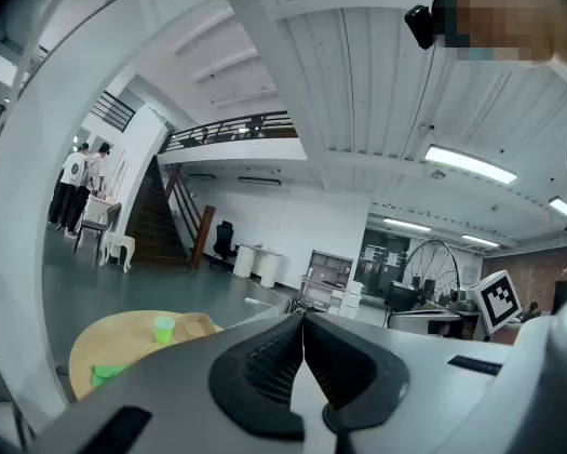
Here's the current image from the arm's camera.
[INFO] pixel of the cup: <164, 330>
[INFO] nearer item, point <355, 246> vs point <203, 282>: point <203, 282>
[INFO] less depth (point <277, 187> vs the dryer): not in the image
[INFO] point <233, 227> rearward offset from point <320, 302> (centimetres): 132
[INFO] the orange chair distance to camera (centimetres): orange chair not found
